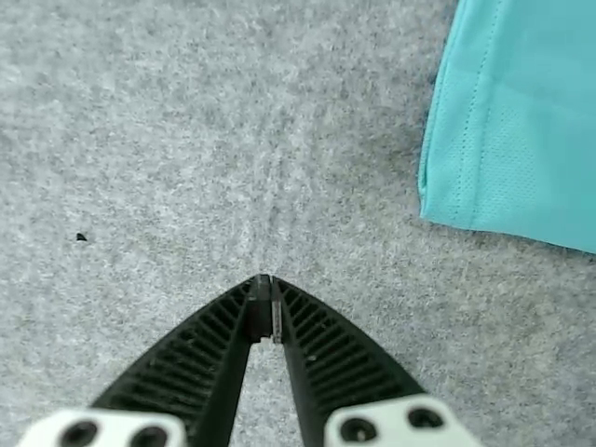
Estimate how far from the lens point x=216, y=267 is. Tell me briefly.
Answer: Point x=216, y=267 is at a depth of 18.8 cm.
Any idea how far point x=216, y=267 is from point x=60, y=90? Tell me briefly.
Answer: The distance from point x=216, y=267 to point x=60, y=90 is 9.4 cm.
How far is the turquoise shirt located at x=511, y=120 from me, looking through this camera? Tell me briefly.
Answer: The turquoise shirt located at x=511, y=120 lies at roughly 15.8 cm from the camera.
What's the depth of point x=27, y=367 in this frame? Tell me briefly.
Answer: The camera sees point x=27, y=367 at a depth of 21.1 cm.
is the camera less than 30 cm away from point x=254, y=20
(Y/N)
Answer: Y
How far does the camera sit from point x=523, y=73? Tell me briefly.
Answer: Along the camera's viewing axis, point x=523, y=73 is 15.5 cm out.
